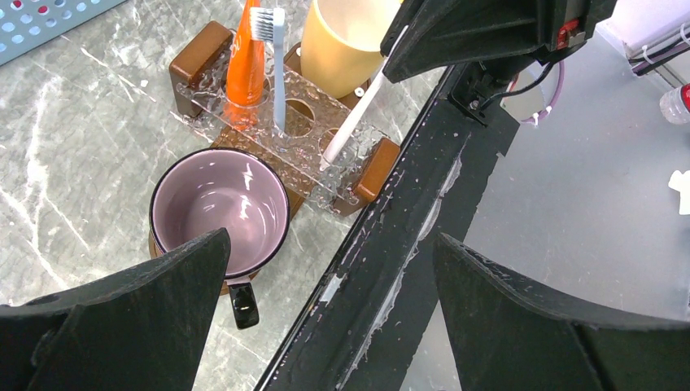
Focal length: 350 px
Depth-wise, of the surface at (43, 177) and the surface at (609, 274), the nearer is the surface at (43, 177).
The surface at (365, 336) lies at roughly 35.2 centimeters from the camera.
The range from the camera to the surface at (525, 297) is 8.0 centimeters.
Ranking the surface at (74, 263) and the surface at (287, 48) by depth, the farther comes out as the surface at (287, 48).
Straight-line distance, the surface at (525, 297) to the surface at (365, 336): 29.7 centimeters.
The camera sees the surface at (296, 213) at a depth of 36.4 centimeters.
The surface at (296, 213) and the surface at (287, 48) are 19.5 centimeters apart.
